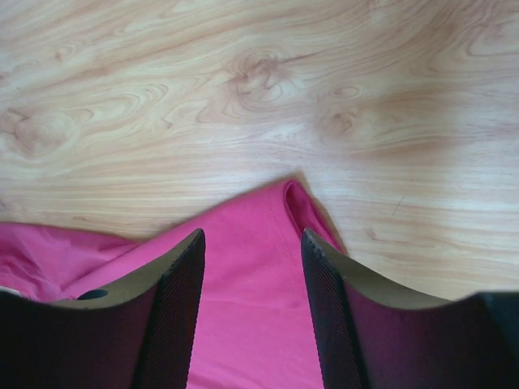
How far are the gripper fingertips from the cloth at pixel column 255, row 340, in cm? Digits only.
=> 20.6
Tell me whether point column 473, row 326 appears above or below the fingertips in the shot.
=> below
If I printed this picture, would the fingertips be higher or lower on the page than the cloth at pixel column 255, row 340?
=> higher
